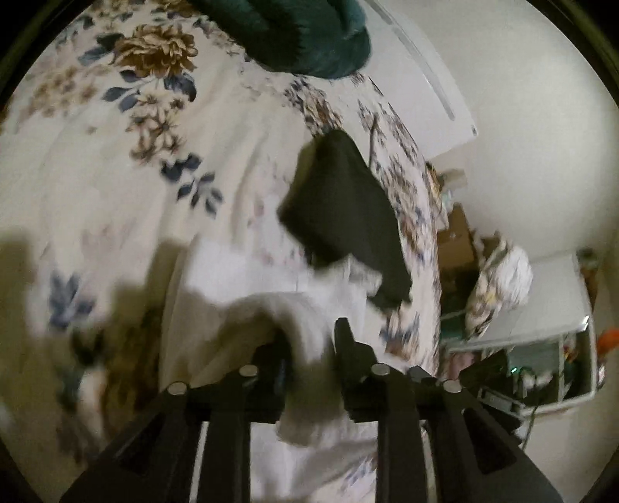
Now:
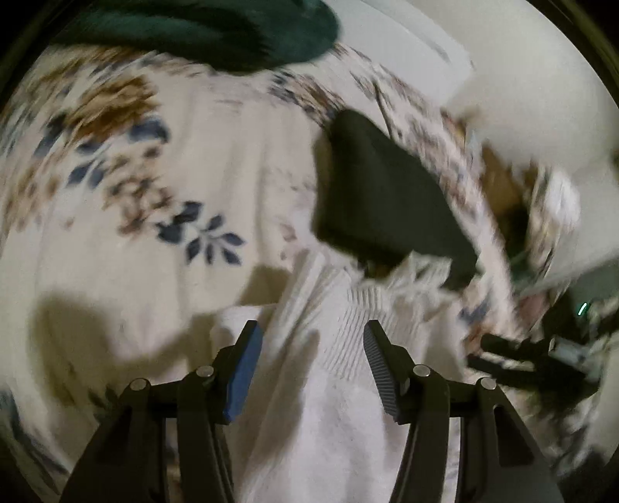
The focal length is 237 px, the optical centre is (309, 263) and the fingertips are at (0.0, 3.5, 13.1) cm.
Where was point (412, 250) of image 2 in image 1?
[350, 253]
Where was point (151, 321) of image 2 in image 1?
[131, 233]
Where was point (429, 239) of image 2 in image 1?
[369, 253]
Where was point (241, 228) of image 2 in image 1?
[226, 190]
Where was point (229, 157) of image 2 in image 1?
[234, 132]
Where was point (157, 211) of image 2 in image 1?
[165, 151]
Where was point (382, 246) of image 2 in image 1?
[328, 243]
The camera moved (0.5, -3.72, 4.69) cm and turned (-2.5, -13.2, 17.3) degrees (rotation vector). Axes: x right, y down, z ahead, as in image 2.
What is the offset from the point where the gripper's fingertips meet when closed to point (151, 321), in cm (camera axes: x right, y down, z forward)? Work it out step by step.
Match in image 1: (131, 233)
Lens distortion: too large to triangulate
Depth by eye ≈ 15.0 cm
Right of the camera ≈ -12.3 cm
Down from the camera ≈ 4.5 cm
From the fingertips = (right, down, depth) - fingertips = (-12.3, 4.5, 15.0) - (0.0, 3.5, 13.1) = (-12.3, 1.0, 1.9) cm
Between the fingers? no
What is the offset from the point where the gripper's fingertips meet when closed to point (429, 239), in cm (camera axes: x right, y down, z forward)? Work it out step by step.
Match in image 1: (369, 253)
Lens distortion: too large to triangulate
Depth by eye ≈ 29.5 cm
Right of the camera ≈ 16.4 cm
Down from the camera ≈ -3.3 cm
From the fingertips = (right, down, depth) - fingertips = (16.4, -3.3, 29.5) - (0.0, 3.5, 13.1) = (16.4, -6.8, 16.4) cm
Between the fingers? no
